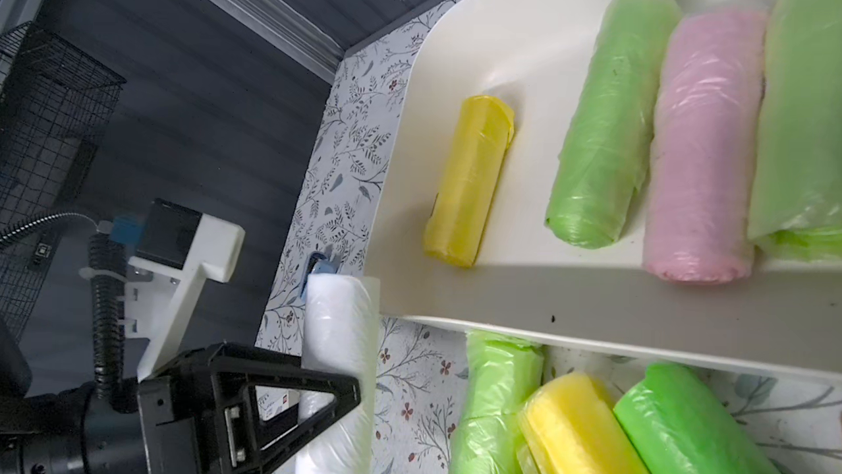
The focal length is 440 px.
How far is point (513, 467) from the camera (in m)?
0.262
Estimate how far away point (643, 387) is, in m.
0.217
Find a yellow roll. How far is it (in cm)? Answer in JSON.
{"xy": [485, 124], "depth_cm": 36.0}
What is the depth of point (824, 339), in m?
0.204
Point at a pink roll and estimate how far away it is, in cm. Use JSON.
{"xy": [696, 247], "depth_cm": 21.5}
